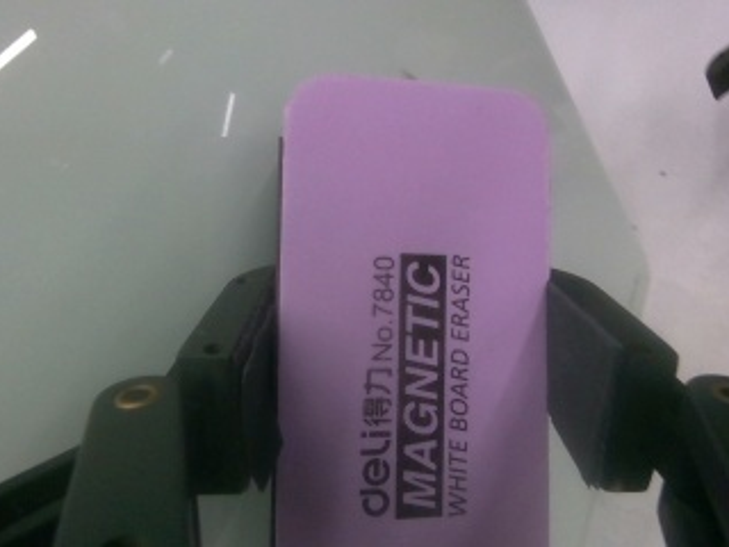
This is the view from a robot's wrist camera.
Checking: how far is the purple rectangular magnetic whiteboard eraser @ (411,331) from the spot at pixel (228,372)? Report lengths in cm.
2.9
Please tell me the depth of the purple rectangular magnetic whiteboard eraser @ (411,331) as seen from the camera. Report lengths in cm.
7.8
please estimate depth for the spot at pixel (217,317)
Report lengths in cm.
7.6
What's the camera's distance to the spot at pixel (263,320)? Report lengths in cm.
7.8
Looking at this photo, is the spot at pixel (714,183) or the spot at pixel (531,156) farther from where the picture was taken?
spot at pixel (714,183)
